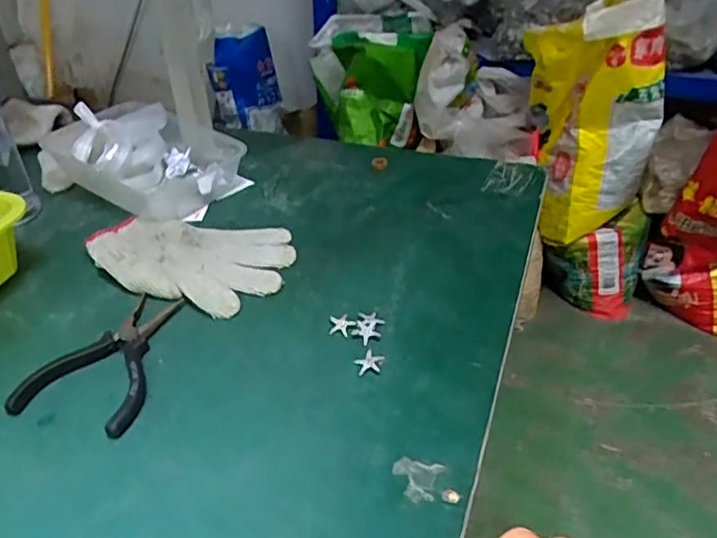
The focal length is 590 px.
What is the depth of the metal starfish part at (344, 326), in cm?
50.1
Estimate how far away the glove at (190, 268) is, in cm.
58.7
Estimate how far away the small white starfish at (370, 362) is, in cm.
46.8
